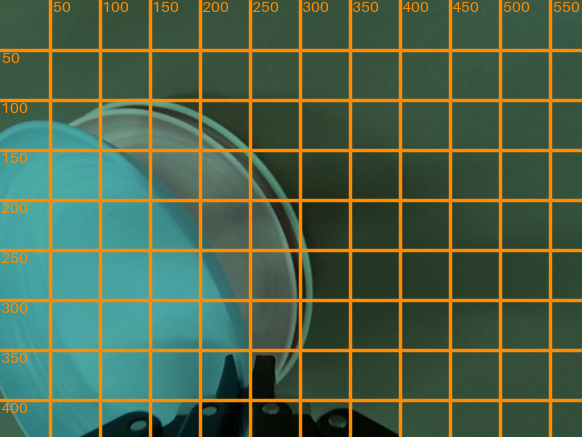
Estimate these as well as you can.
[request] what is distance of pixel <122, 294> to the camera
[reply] Roughly 20.5 centimeters.
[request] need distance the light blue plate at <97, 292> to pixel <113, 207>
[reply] Roughly 5.3 centimeters.
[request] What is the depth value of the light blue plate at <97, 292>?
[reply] Roughly 21.1 centimeters.
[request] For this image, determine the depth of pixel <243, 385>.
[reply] Roughly 14.4 centimeters.
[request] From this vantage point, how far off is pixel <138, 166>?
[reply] Roughly 14.9 centimeters.
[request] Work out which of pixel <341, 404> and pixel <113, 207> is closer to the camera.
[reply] Pixel <113, 207>.
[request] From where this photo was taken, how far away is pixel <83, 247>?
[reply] Roughly 20.6 centimeters.
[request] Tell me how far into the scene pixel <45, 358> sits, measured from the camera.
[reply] Roughly 22.8 centimeters.
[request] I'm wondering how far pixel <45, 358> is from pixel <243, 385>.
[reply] Roughly 15.4 centimeters.
